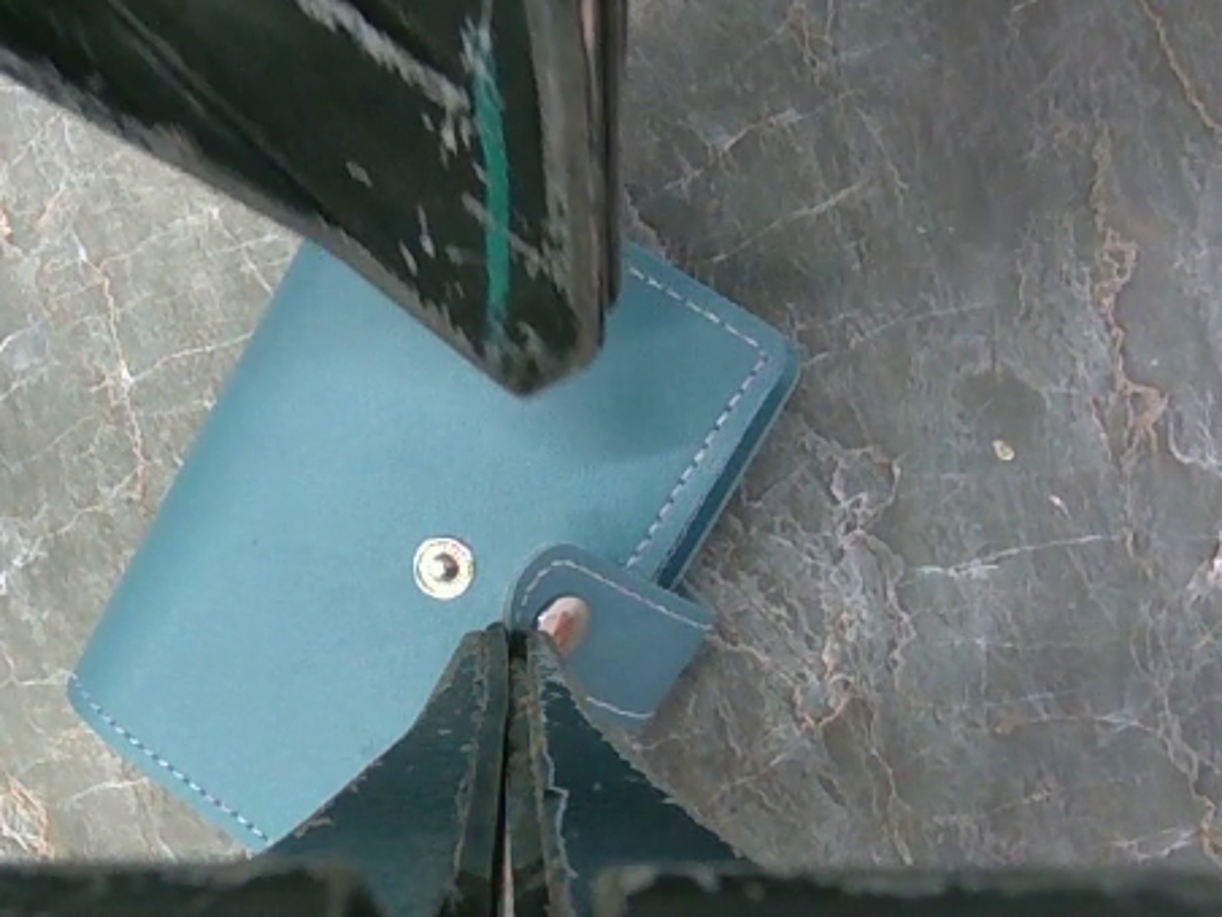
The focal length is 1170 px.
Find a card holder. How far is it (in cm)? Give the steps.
Pixel: (396, 504)
Endpoints: (206, 420), (678, 673)
Span in the image = √((678 - 206)² + (673 - 420)²) = 536 px
Real span ≈ 7.9 cm
Depth = focal length × real span / span in the image = 1170 × 7.9 / 536 = 17.2 cm
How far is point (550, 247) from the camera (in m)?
0.115
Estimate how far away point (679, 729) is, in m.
0.196
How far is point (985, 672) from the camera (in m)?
0.189
